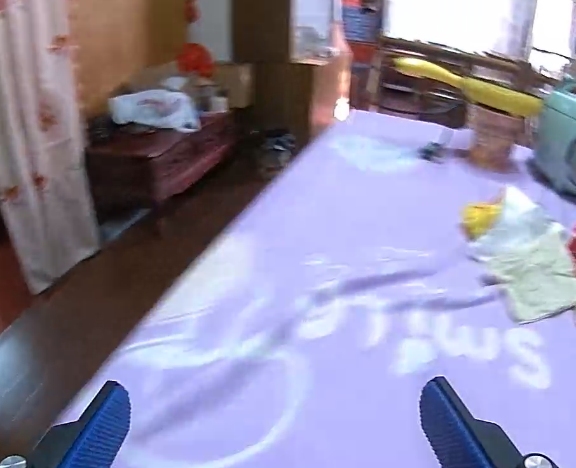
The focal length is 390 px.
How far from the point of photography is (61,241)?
1664mm

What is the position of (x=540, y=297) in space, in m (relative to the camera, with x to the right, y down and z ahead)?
(0.251, 0.056, 0.327)

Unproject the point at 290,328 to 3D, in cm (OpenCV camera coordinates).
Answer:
(0.2, 7.3, 29.9)

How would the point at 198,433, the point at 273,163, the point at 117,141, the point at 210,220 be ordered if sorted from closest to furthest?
the point at 198,433 → the point at 117,141 → the point at 210,220 → the point at 273,163

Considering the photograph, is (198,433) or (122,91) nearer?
(198,433)

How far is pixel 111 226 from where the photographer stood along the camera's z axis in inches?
75.27

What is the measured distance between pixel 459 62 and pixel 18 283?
87.74 inches

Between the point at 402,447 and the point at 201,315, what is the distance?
0.587ft

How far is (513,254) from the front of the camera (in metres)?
0.35

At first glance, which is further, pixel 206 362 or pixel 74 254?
pixel 74 254

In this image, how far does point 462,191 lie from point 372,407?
1.370 feet

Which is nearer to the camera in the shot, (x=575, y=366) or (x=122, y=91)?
(x=575, y=366)

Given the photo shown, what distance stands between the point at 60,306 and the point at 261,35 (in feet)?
6.33

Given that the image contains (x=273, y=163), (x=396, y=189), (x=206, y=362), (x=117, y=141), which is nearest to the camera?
(x=206, y=362)

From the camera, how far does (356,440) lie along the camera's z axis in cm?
21.8

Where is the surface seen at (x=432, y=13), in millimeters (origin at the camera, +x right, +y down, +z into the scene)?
(1842, -2880, 4215)

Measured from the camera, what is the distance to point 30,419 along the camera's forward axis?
0.95 meters

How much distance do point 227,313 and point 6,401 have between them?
4.123ft

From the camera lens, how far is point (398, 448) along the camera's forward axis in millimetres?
212

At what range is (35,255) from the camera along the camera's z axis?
1557 millimetres

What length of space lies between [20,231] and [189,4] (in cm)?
176.2

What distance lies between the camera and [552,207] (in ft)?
1.78

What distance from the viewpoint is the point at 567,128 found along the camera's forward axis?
53.9cm
